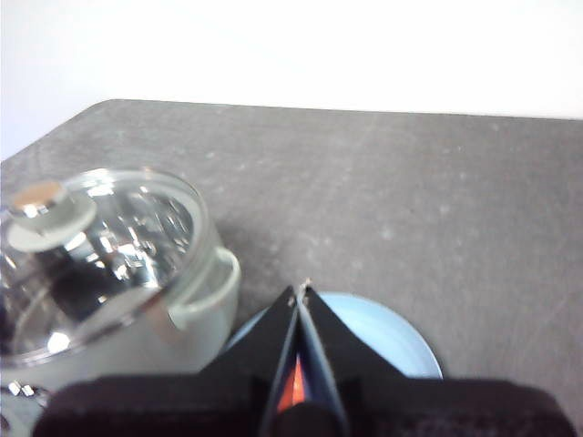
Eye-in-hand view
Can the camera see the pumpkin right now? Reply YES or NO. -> NO
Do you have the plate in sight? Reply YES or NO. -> YES
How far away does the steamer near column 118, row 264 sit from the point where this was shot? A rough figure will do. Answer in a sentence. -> The steamer near column 118, row 264 sits about 0.47m away.
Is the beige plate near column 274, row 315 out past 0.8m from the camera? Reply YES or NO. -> I don't see any beige plate in this image.
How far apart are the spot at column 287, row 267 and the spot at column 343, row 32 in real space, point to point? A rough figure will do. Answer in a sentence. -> My estimate is 0.46m.
